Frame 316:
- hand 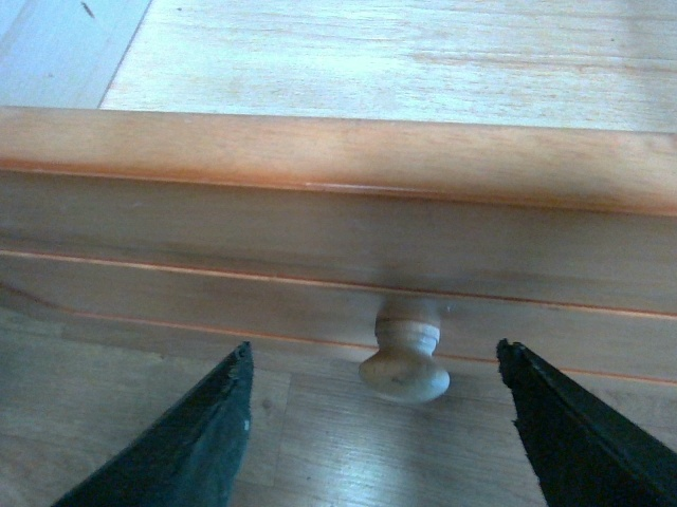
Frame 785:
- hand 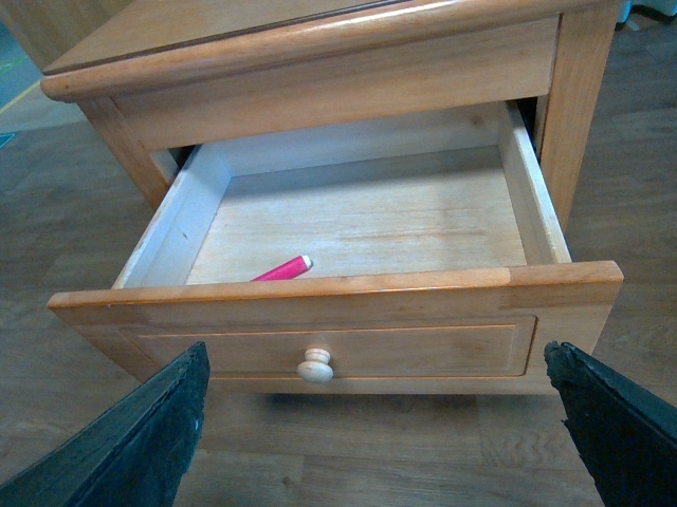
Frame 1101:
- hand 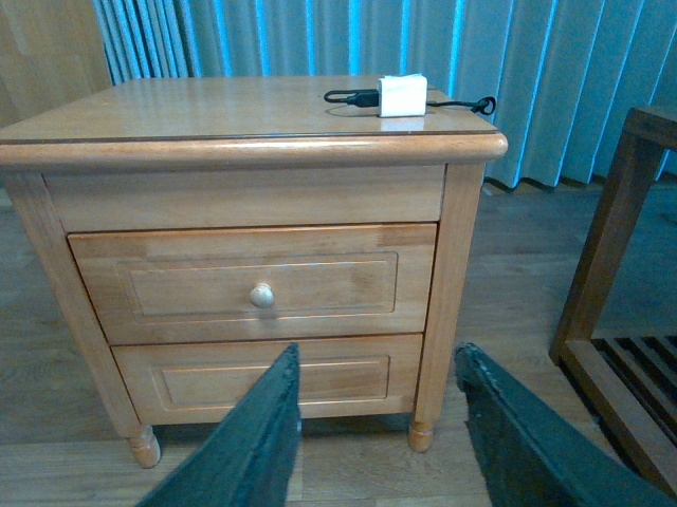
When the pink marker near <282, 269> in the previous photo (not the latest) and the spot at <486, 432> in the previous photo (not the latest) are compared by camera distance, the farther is the spot at <486, 432> in the previous photo (not the latest).
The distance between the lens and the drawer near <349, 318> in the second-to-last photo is 26.7 cm.
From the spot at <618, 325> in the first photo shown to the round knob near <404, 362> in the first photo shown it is 5.0 cm.
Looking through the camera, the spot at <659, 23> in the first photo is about 20.3 cm away.
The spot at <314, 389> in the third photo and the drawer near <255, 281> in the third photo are 18.6 cm apart.
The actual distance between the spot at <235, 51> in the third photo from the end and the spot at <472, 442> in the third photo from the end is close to 38.6 cm.
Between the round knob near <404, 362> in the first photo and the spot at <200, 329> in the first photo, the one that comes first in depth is the round knob near <404, 362> in the first photo.
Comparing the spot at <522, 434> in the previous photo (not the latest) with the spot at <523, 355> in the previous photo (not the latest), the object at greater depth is the spot at <522, 434> in the previous photo (not the latest).
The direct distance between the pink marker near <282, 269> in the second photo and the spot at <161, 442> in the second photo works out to 33.0 cm.
